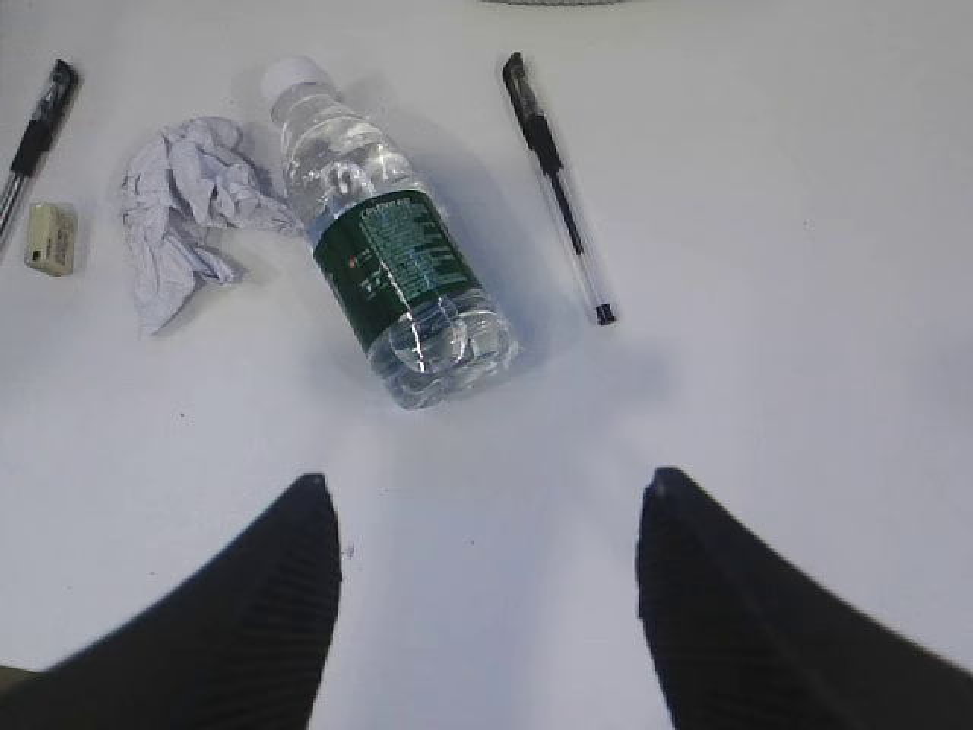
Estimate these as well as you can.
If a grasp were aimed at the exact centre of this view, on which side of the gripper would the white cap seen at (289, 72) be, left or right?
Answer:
left
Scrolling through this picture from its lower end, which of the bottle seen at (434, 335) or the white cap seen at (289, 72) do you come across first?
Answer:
the bottle
